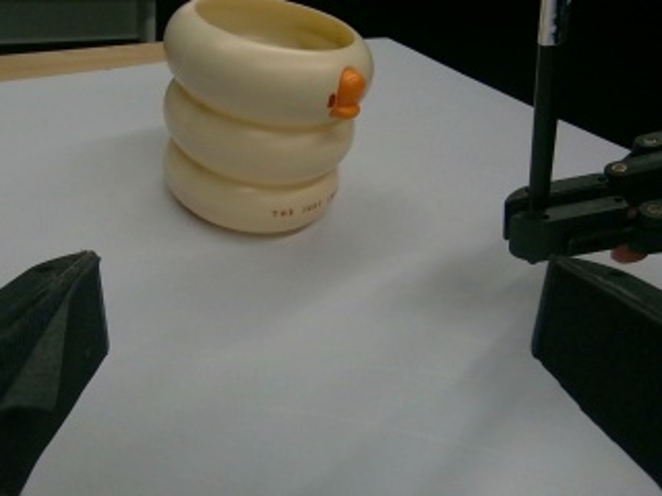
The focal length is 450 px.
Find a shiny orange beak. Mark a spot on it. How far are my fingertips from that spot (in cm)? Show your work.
Where the fingertips would meet: at (316, 274), depth ≈ 11.2 cm
Shiny orange beak: at (346, 91), depth ≈ 19.5 cm
Ahead = object depth − fingertip depth = 19.5 − 11.2 = 8.3 cm
Right of the fingertips ≈ 2.1 cm
Down from the fingertips ≈ -7.4 cm
Straight-line distance = √(ahead² + right² + down²) = √(8.3² + 2.1² + (-7.4)²) = 11.3 cm
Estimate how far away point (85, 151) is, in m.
0.279
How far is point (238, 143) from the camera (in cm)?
20.5
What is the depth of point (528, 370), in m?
0.212
